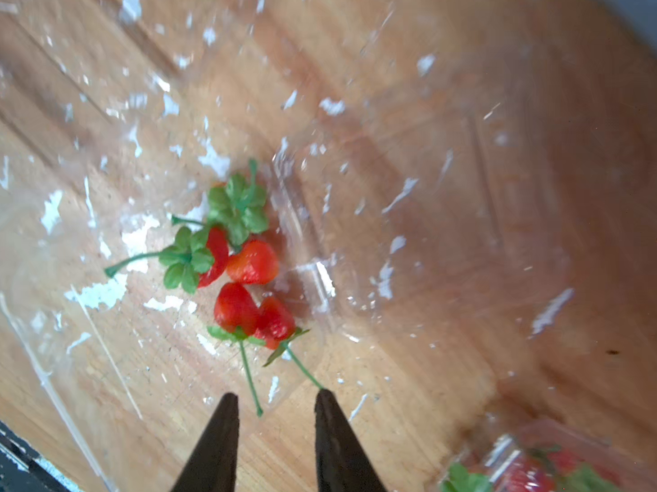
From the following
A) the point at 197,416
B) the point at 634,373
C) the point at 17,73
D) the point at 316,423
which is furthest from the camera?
the point at 634,373

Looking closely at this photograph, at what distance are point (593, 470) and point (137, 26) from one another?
0.962ft

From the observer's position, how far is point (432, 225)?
0.17m

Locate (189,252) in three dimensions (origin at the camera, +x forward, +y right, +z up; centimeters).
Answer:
(11.9, -5.8, -0.2)

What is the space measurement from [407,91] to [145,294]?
16.6 cm

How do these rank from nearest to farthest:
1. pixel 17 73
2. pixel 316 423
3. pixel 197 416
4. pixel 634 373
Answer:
pixel 316 423, pixel 17 73, pixel 197 416, pixel 634 373

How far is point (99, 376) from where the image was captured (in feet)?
0.54

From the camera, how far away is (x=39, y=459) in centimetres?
17.5

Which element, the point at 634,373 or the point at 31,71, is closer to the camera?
the point at 31,71

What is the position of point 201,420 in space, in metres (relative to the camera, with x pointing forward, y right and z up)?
(0.178, -0.079, -0.100)

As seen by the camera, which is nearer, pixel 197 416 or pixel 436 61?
pixel 436 61

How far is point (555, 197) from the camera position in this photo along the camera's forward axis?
169 mm

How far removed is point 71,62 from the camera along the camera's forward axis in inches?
4.86

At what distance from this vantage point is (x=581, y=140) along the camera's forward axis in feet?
0.54

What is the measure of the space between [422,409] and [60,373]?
0.22 m

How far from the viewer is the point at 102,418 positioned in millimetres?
170

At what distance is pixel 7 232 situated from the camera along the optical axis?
0.14m

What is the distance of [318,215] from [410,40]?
3.32 inches

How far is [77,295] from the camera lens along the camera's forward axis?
15.0cm

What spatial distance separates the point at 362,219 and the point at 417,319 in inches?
2.43

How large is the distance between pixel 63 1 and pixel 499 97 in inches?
8.05

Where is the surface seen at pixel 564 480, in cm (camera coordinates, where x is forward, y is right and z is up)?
(16.4, 10.8, -10.2)
